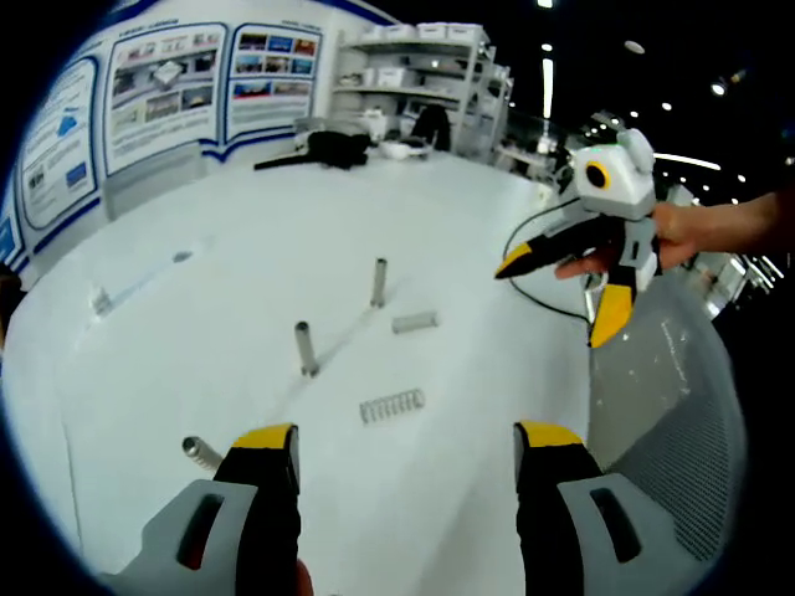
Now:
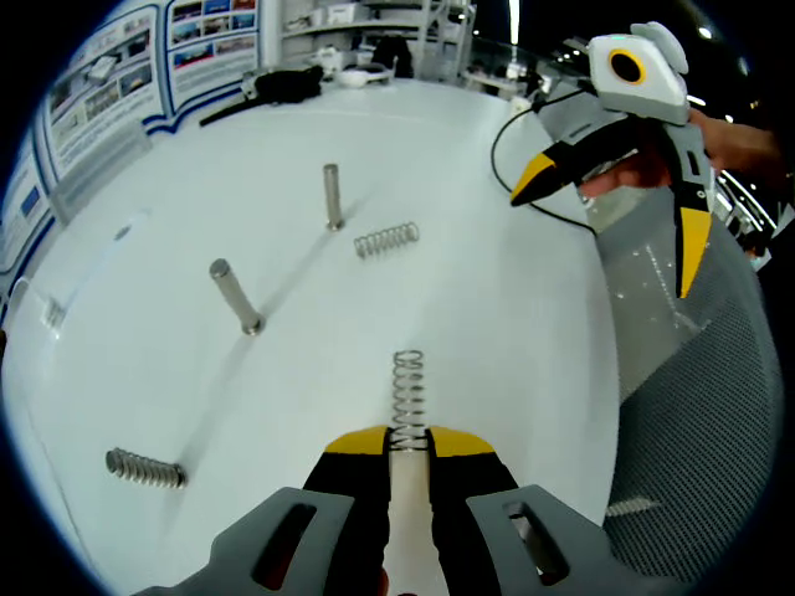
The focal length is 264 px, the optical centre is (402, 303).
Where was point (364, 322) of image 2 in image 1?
[394, 382]
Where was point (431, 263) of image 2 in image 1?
[448, 345]
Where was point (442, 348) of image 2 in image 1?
[448, 407]
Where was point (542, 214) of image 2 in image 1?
[545, 309]
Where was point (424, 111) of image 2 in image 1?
[456, 196]
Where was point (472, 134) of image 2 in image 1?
[496, 226]
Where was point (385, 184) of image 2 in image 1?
[419, 272]
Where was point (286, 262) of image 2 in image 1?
[337, 327]
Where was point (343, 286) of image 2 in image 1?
[380, 353]
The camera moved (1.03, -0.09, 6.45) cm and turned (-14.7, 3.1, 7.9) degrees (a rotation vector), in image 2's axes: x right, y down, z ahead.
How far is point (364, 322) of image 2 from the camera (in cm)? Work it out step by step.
Match in image 1: (394, 382)
Lens distortion: small
Corrected for the turn = (394, 382) rotated by (14.7, -3.1, -7.9) degrees = (386, 314)
Disparity in x = 386 − 364 = 22 px
Pixels from centre = 386 − 402 = -16 px
Depth = (focal length × move right − pixels from centre × move ahead) ÷ disparity = (264 × 1.03 − (-16) × 6.45) ÷ 22 = (271.92 − (-103.2)) ÷ 22 = 375.12 ÷ 22 = 17.1 cm
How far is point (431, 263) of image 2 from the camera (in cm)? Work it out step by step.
Match in image 1: (448, 345)
Lens distortion: small
Corrected for the turn = (448, 345) rotated by (14.7, -3.1, -7.9) degrees = (434, 271)
Disparity in y = 271 − 263 = 8 px, too small to triangulate
Depth ≈ 20.4 cm
